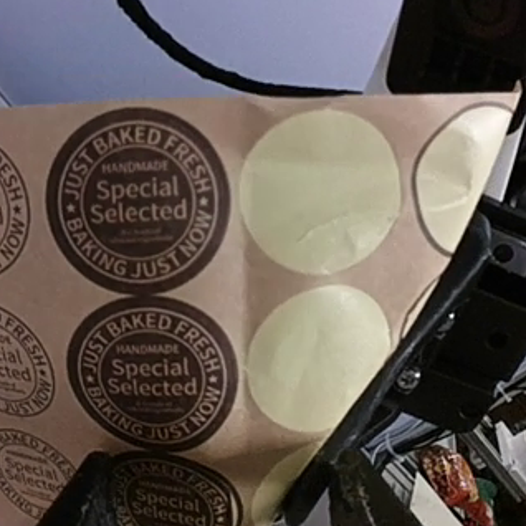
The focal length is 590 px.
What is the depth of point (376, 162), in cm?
7.8
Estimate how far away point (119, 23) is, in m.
0.655
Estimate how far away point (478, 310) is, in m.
0.147
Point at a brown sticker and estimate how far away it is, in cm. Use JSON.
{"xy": [136, 187], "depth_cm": 7.8}
